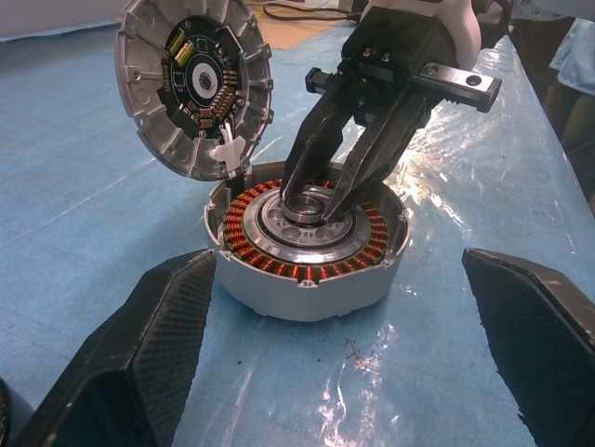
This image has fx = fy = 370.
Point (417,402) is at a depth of 0.138 m.
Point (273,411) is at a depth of 0.133 m.
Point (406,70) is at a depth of 0.161 m.
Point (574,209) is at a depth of 0.255 m.
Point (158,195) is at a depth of 0.232 m.
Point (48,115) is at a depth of 0.322 m.
